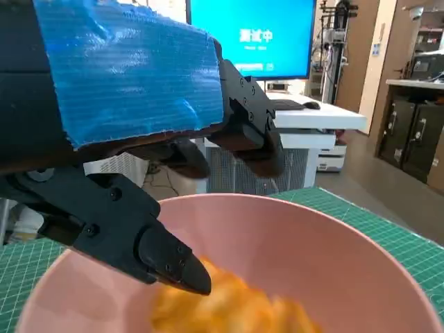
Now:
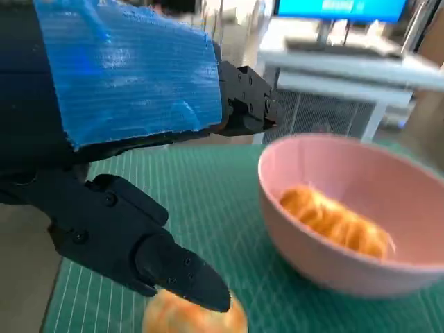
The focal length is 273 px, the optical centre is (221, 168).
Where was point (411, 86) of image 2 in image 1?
[336, 129]
